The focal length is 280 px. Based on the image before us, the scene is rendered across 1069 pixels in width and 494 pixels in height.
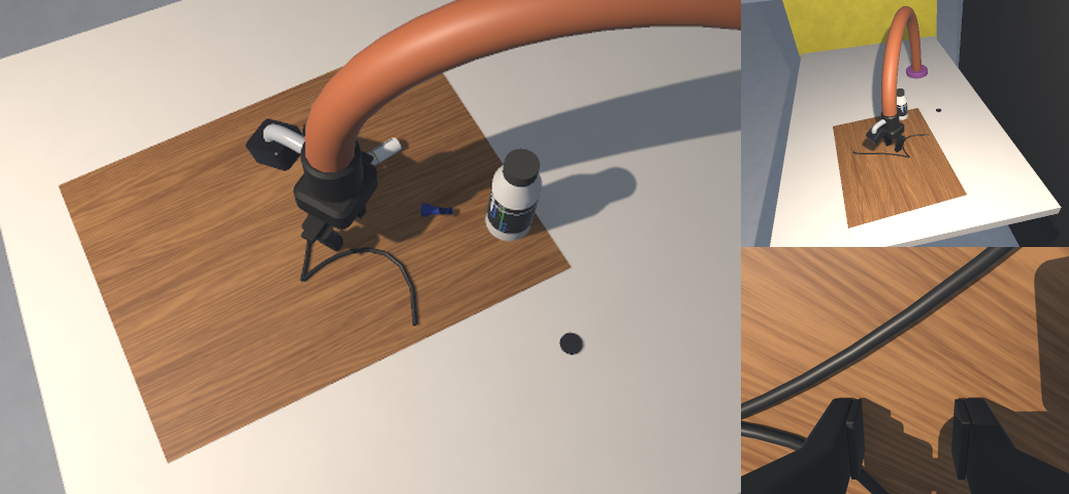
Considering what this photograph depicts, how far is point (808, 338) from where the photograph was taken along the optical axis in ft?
0.29

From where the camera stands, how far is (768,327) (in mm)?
86

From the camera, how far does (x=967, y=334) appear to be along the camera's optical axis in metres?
0.09

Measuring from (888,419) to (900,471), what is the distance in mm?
23

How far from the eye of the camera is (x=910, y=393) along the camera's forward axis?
95mm

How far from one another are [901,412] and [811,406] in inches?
1.21

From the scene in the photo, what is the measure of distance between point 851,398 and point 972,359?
0.138 ft

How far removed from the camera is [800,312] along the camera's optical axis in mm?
84

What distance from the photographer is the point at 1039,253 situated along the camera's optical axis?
7.8cm

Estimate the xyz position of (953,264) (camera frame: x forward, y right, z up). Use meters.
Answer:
(0.079, 0.014, 0.029)

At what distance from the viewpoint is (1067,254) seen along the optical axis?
7.8 centimetres

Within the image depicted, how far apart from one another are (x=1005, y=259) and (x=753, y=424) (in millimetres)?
96

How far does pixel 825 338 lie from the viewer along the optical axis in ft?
0.29

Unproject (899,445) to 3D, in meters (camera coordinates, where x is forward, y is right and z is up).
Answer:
(0.103, -0.002, -0.027)

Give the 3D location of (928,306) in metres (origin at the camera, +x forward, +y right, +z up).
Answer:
(0.079, 0.007, 0.018)

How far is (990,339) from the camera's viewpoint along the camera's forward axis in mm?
88
